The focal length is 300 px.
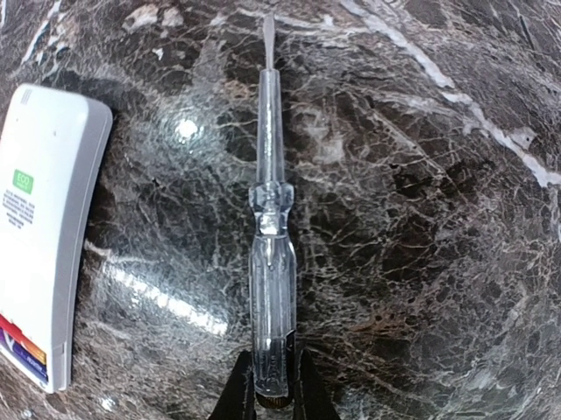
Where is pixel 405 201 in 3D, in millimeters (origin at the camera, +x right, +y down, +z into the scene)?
(42, -3, 89)

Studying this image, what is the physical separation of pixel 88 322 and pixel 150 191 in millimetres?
66

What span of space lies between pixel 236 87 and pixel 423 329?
0.105 meters

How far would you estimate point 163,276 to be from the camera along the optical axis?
0.100 metres

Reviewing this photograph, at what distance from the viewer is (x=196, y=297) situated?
0.099 metres

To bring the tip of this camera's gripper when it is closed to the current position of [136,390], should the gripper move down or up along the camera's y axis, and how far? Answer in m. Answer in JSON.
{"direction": "down", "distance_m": 0.026}

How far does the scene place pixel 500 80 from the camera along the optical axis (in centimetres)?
8.2

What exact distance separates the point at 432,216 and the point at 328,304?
0.147 feet

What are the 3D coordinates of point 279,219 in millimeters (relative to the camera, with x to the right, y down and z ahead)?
(2, 2, 87)

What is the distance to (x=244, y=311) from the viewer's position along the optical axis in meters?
0.097

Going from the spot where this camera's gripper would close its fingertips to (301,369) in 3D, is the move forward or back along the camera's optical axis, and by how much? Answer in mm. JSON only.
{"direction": "back", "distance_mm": 17}

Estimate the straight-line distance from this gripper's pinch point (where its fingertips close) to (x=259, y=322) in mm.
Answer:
20

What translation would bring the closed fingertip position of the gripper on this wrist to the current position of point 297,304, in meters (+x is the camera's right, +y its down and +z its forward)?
(0.008, -0.021, 0.002)

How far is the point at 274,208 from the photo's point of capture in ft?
0.283

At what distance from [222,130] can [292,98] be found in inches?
0.99

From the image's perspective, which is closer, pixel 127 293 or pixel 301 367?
pixel 301 367

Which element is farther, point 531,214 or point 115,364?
point 115,364

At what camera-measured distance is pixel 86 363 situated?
0.355 feet

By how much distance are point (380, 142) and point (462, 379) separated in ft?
0.317

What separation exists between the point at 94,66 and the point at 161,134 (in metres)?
0.050

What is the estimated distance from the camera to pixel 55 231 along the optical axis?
87 millimetres

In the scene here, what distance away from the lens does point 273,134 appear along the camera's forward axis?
90mm

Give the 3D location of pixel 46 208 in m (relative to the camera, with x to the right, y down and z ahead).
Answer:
(-0.081, -0.001, 0.087)

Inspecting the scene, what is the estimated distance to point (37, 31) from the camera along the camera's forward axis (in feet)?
0.346
